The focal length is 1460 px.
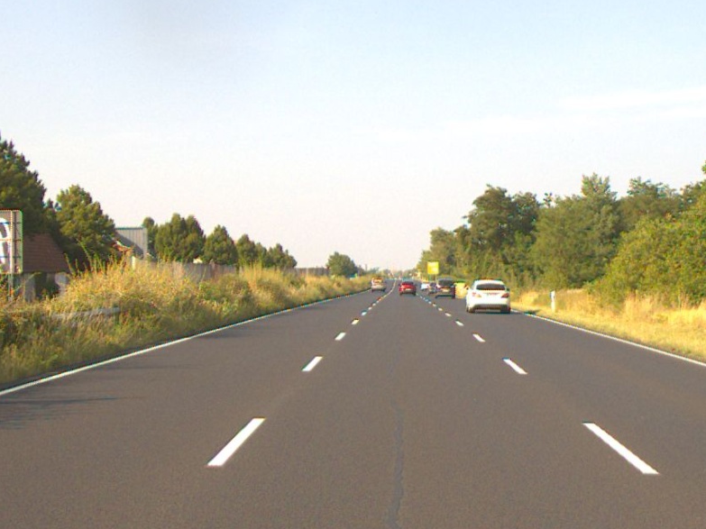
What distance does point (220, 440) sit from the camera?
44.4ft

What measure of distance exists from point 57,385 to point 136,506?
10571mm

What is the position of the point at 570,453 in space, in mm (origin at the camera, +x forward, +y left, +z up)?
(12387, -1863, -1544)

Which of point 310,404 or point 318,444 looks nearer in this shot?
point 318,444

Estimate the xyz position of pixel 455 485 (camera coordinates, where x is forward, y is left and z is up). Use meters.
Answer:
(10.65, -0.75, -1.54)

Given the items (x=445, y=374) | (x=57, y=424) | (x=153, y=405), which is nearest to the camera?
(x=57, y=424)

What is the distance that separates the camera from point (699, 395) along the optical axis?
61.8ft

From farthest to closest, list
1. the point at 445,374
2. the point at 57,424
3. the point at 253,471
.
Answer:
the point at 445,374 > the point at 57,424 > the point at 253,471

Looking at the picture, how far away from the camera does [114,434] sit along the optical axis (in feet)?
45.5

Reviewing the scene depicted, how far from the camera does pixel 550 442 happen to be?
13228 millimetres

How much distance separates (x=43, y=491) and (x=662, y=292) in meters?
55.2

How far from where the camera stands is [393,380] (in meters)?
21.0

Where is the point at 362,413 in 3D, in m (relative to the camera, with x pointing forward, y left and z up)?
(16.10, -0.10, -1.57)

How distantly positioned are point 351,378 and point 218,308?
24.2 meters

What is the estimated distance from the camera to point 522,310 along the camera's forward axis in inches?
2657

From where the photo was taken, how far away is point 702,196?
259 ft

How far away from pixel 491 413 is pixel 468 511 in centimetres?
684

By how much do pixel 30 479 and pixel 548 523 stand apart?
4.05 meters

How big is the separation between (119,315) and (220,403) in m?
17.1

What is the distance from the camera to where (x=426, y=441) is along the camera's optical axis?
13.4 metres

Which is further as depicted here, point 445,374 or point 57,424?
point 445,374

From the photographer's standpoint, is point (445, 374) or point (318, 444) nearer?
point (318, 444)

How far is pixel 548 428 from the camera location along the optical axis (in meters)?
14.6
